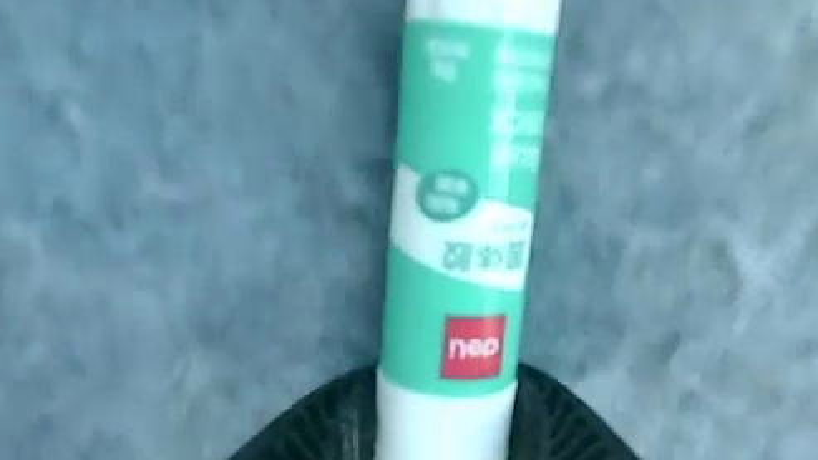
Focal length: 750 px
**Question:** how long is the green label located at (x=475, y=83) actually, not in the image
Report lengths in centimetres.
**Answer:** 4.9

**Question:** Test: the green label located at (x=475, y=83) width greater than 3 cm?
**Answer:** Nope

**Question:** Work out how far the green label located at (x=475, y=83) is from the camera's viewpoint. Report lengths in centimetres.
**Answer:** 9.6

